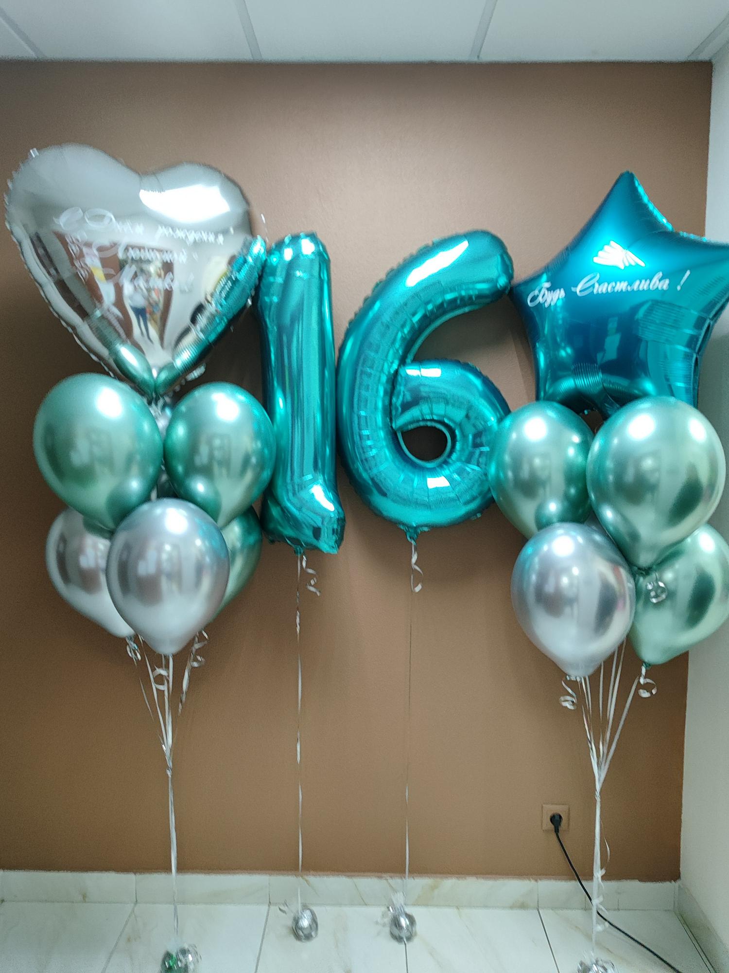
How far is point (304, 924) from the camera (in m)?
1.835
